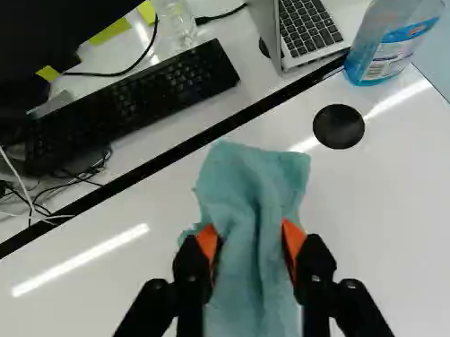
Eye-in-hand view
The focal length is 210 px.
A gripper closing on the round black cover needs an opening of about 90 mm.
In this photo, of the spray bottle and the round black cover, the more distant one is the round black cover.
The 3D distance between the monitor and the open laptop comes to 451 mm.
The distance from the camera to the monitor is 266 mm.
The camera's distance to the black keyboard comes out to 415 mm.
